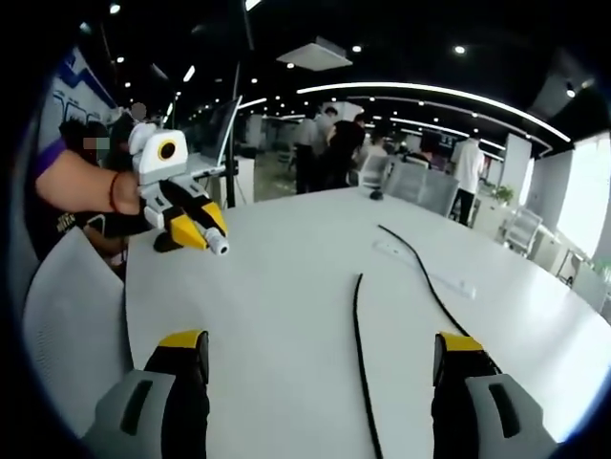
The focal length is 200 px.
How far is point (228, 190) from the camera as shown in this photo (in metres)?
0.767

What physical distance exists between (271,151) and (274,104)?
4.400 feet

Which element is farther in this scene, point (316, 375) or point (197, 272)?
point (197, 272)

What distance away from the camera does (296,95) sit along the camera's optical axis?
4.351 meters

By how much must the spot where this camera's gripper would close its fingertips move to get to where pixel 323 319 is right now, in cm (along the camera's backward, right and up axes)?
(-16.9, 0.9, -6.4)

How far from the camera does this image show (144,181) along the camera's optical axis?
0.179 meters

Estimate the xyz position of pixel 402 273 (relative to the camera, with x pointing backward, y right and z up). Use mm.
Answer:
(-426, 199, -79)

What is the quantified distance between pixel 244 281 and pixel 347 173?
2911 millimetres

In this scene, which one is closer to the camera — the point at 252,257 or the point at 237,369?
the point at 237,369

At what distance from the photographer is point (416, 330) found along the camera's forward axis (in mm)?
280

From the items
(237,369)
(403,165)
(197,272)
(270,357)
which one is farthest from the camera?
(403,165)

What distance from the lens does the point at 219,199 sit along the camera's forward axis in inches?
76.42

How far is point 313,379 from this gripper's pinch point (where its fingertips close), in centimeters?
13.5

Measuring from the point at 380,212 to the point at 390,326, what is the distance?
1.877 feet

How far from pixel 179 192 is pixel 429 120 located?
5.577 metres

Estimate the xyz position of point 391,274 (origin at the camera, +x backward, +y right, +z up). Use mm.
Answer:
(-416, 169, -80)

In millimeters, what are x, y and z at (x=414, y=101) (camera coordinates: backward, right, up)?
(-3742, 2492, 3393)

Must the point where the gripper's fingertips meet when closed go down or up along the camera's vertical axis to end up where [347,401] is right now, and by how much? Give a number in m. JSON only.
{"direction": "down", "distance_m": 0.128}

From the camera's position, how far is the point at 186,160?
22.4cm

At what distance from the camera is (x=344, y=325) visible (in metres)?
0.288

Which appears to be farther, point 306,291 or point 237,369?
point 306,291

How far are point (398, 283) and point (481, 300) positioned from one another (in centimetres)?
23.0

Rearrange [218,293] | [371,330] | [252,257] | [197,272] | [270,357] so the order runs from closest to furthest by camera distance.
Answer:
[270,357]
[371,330]
[218,293]
[197,272]
[252,257]

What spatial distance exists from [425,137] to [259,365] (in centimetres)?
369.1

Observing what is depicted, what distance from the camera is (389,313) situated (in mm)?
316

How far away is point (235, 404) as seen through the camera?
0.158m

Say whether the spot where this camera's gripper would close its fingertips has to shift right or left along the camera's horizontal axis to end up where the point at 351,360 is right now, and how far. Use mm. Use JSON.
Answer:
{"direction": "right", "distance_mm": 46}
